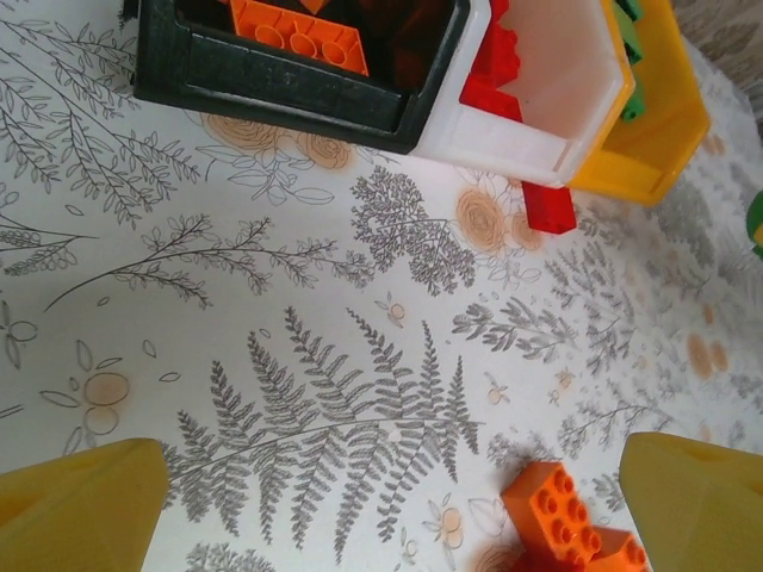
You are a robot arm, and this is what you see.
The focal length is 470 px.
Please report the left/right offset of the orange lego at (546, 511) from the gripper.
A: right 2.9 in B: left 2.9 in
A
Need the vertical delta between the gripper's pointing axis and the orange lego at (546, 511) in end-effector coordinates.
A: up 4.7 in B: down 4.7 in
B
